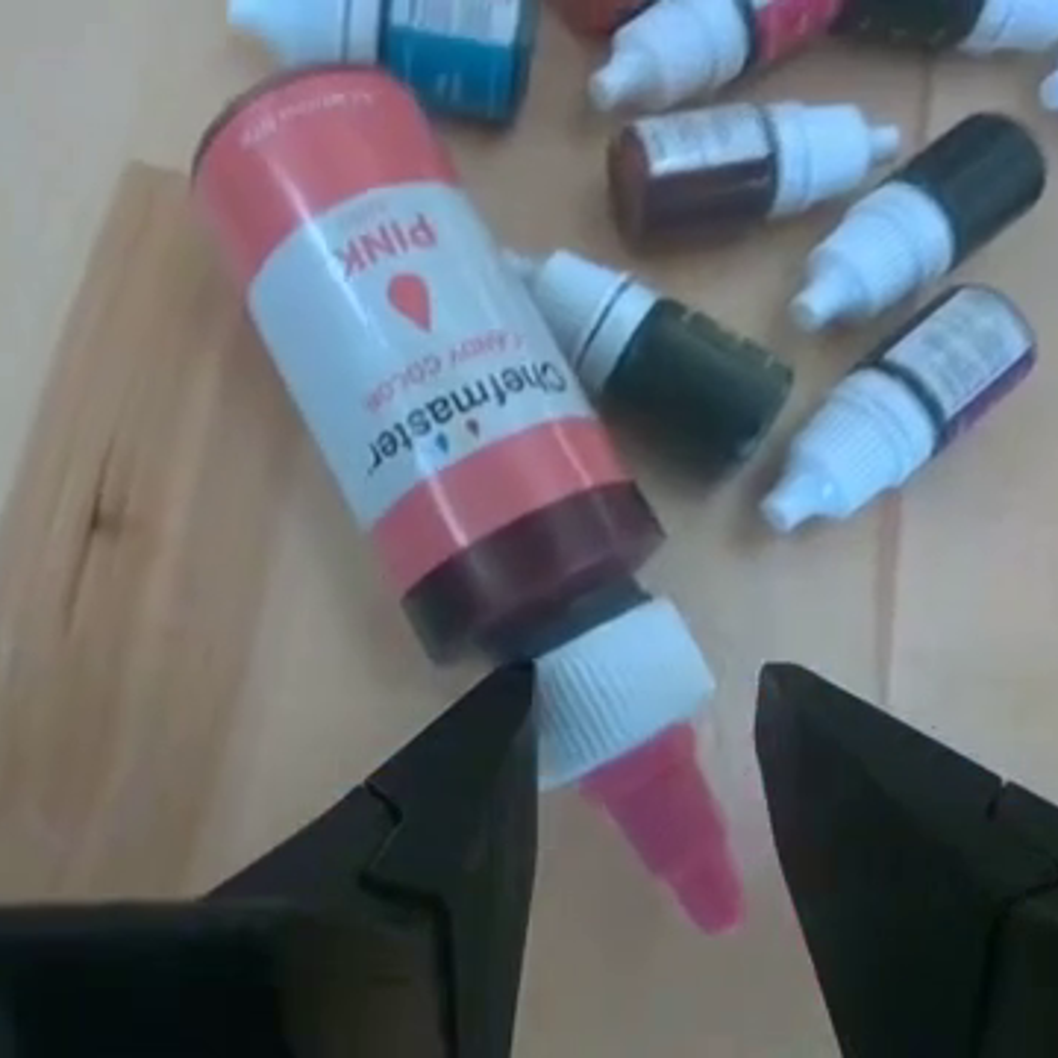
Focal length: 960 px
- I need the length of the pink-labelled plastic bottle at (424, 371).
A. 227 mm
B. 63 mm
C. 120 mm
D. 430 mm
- C
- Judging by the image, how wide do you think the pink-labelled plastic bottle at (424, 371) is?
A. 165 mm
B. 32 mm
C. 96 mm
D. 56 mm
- B
